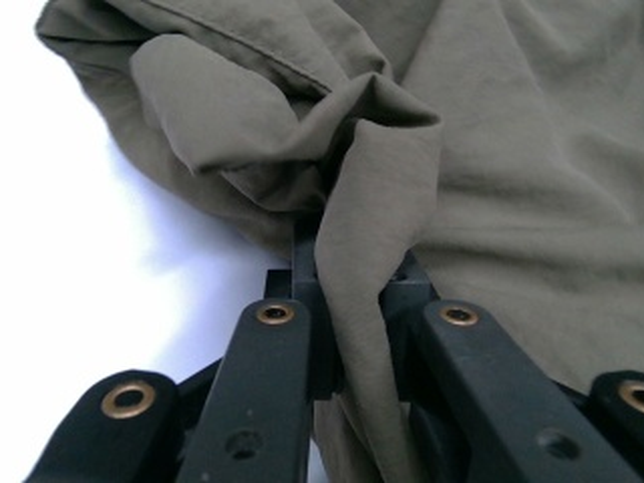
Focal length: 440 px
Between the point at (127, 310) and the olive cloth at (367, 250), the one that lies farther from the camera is the point at (127, 310).
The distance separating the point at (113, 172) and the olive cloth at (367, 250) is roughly 114 millimetres.
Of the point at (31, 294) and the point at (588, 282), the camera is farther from the point at (588, 282).
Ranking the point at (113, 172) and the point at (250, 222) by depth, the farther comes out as the point at (113, 172).
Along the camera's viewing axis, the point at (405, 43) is 174 millimetres out.
